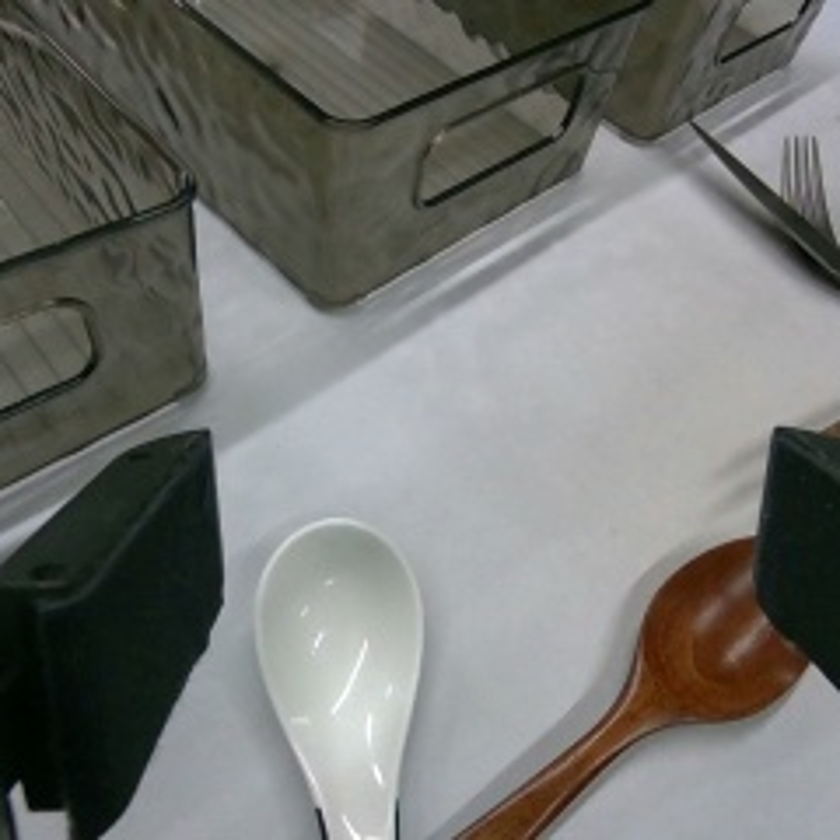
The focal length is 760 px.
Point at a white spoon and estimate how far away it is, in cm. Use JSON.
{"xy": [341, 656], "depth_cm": 20.0}
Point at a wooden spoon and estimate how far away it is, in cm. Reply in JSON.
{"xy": [684, 663], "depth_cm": 20.1}
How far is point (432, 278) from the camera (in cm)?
28.4
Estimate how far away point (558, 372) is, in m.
0.269
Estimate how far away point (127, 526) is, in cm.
7.4
